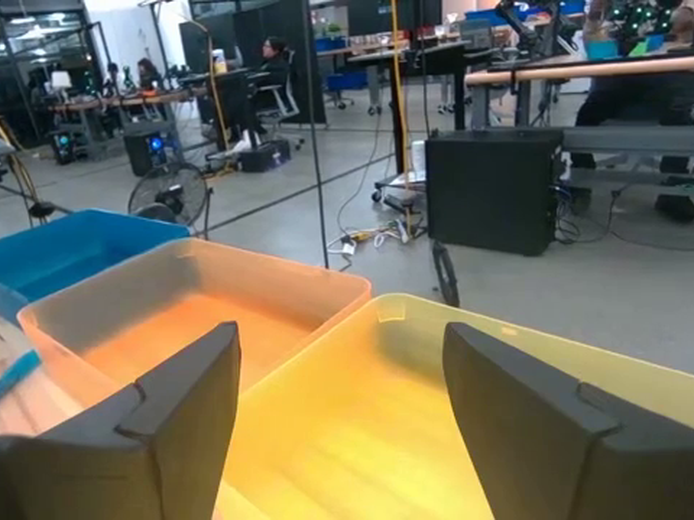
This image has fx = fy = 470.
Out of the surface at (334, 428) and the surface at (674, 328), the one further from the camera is the surface at (674, 328).
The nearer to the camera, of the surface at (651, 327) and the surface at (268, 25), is the surface at (651, 327).
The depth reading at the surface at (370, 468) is 0.28 m.
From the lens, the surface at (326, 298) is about 0.38 m away.
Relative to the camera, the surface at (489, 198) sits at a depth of 2.40 m.
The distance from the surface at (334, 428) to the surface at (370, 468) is 0.04 m.
